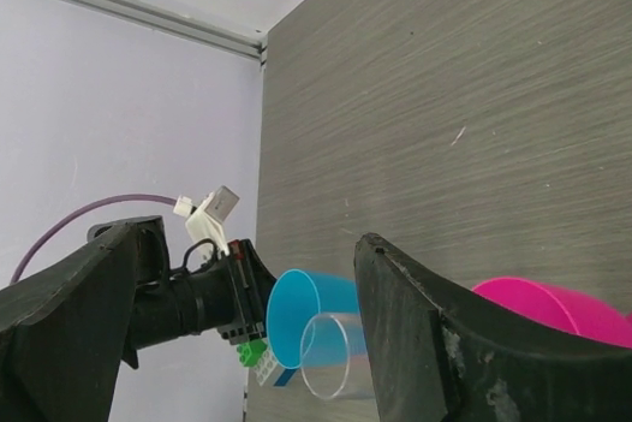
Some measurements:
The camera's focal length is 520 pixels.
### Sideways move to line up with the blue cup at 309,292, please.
Right by 52 mm

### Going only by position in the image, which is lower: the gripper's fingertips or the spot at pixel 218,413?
The spot at pixel 218,413

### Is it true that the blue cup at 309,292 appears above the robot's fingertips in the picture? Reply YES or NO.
NO

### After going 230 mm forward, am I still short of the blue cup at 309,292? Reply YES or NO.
NO

